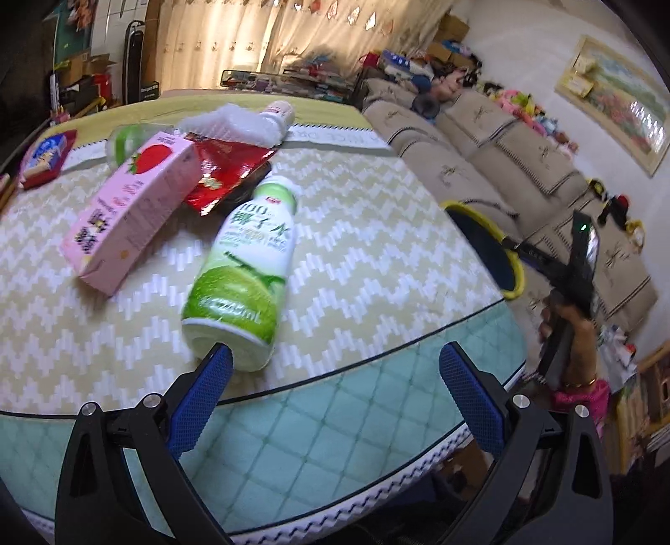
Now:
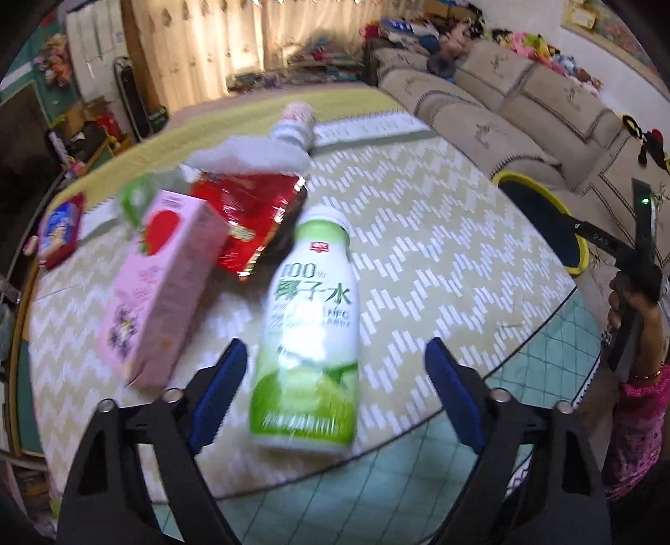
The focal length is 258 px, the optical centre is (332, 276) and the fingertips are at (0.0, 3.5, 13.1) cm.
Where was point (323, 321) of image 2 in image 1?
[265, 243]
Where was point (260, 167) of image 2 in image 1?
[241, 133]
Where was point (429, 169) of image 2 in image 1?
[380, 178]
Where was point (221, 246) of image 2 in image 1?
[191, 189]
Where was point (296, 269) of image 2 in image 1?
[252, 207]
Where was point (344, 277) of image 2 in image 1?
[288, 221]
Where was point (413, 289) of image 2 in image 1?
[343, 261]
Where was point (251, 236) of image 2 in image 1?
[218, 186]
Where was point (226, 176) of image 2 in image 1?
[209, 139]
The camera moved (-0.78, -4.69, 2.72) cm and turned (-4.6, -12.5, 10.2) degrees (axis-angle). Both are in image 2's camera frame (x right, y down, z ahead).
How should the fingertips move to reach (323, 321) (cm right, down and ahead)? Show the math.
Same point in image 1: (265, 243)
Lens distortion: small
Corrected for the turn = (265, 243) rotated by (4.6, 12.5, -10.2) degrees = (316, 230)
Disparity in y = 230 - 321 = -91 px
Pixels from centre = 230 - 276 = -46 px
Depth = (focal length · move down - pixels from centre · move ahead) / disparity = (258 · (-4.69) - (-46) · 2.72) / (-91) = (-1210.02 - (-125.12)) / (-91) = -1084.9 / (-91) = 11.9 cm
Right of the camera = (x - centre x) · depth / focal length = (323 - 332) · 11.9 / 258 = -0.4 cm
Down from the camera = (y - centre y) · depth / focal length = (321 - 276) · 11.9 / 258 = 2.1 cm
From the fingertips = (right, down, depth) - fingertips = (-0.4, 2.1, 11.9) - (0.0, 3.5, 13.1) = (-0.4, -1.4, -1.2) cm
Between the fingers? maybe
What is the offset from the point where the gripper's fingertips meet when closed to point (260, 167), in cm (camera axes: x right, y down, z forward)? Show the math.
Same point in image 1: (241, 133)
Lens distortion: too large to triangulate
Estimated depth ≈ 17.2 cm
Right of the camera ≈ -5.3 cm
Down from the camera ≈ -8.0 cm
From the fingertips = (right, down, depth) - fingertips = (-5.3, -8.0, 17.2) - (0.0, 3.5, 13.1) = (-5.3, -11.5, 4.1) cm
Between the fingers? no
